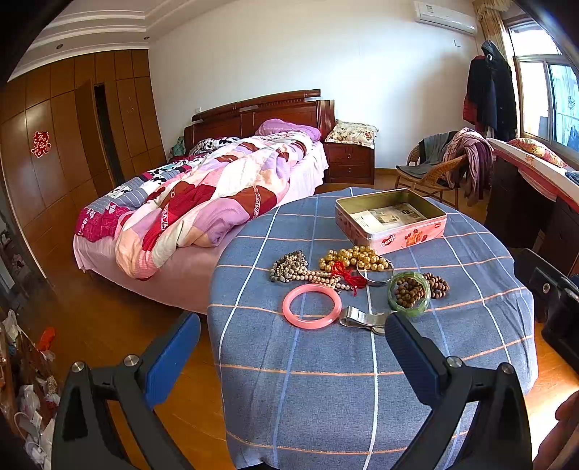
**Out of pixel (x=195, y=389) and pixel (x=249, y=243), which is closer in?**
Pixel (x=249, y=243)

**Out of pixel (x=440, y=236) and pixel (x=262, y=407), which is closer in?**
Pixel (x=262, y=407)

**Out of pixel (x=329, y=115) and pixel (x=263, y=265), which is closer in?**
Pixel (x=263, y=265)

